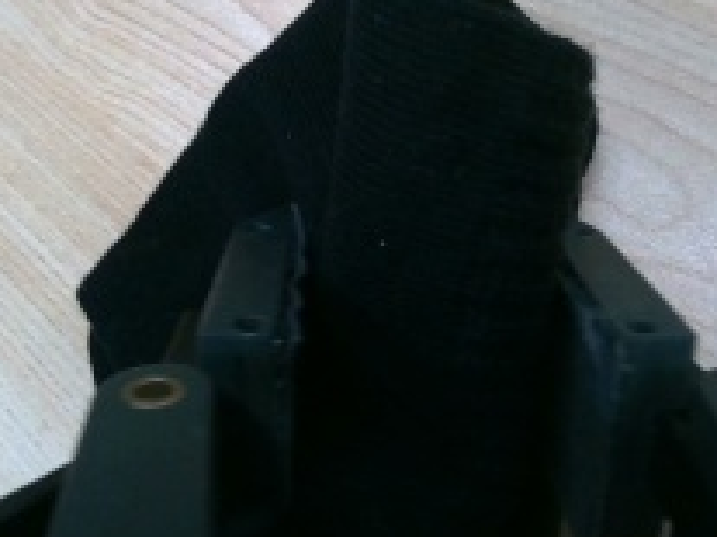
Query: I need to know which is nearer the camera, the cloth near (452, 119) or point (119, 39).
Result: The cloth near (452, 119)
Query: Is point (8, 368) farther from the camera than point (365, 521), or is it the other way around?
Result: Point (8, 368)
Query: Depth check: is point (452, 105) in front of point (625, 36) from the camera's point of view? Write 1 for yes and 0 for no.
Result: 1
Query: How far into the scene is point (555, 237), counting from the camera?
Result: 79 millimetres
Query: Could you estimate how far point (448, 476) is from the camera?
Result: 85 millimetres
